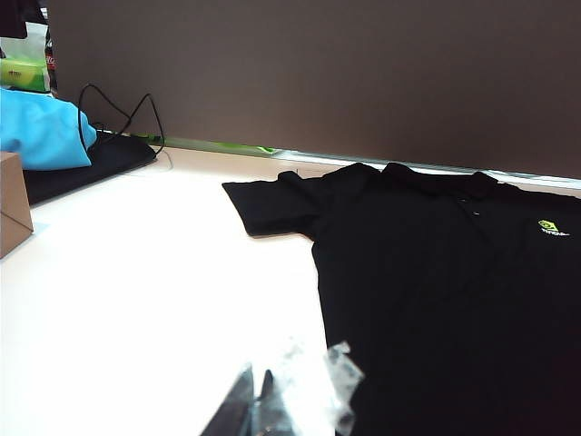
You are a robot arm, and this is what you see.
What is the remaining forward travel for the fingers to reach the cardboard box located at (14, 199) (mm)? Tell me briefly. Still 307 mm.
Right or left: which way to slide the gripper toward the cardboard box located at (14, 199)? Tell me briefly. From what I can see, left.
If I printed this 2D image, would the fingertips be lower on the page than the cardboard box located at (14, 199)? Yes.
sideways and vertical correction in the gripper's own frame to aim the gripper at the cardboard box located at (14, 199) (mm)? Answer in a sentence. The gripper should go 279 mm left and 105 mm down.
